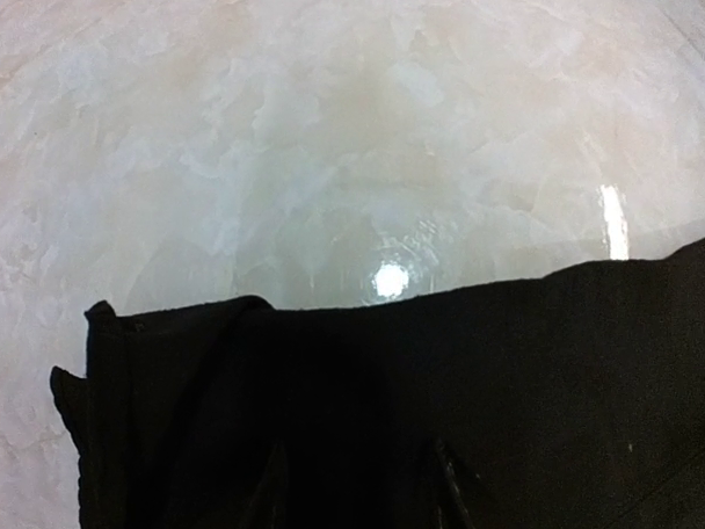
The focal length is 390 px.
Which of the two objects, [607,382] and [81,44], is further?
[81,44]

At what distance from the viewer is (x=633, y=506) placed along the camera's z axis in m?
0.090

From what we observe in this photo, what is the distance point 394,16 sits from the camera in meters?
0.153

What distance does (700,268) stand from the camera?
10.6cm

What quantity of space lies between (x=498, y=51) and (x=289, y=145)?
10.2cm

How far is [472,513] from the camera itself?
0.200 feet

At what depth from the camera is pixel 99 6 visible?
6.39 inches

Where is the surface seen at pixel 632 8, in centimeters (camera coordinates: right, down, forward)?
(16.8, -15.2, 16.0)

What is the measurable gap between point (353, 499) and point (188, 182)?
122 millimetres

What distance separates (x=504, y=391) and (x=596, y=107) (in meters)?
0.133

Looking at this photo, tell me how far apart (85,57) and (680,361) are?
0.293m

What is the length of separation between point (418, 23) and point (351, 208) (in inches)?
3.71

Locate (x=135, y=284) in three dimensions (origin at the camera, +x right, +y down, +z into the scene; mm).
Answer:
(-80, 8, 131)

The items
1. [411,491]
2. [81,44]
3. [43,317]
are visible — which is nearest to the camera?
[411,491]

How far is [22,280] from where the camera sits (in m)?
0.132

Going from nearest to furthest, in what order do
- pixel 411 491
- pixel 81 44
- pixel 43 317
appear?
pixel 411 491, pixel 43 317, pixel 81 44

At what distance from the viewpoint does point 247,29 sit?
15.3 centimetres

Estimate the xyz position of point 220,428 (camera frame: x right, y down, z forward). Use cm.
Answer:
(-3.5, 4.3, 9.4)

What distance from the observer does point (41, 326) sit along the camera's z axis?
12.8 centimetres

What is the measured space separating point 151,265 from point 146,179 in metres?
0.035

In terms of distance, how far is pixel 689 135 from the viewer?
14.3cm

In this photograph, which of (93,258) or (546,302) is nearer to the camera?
(546,302)
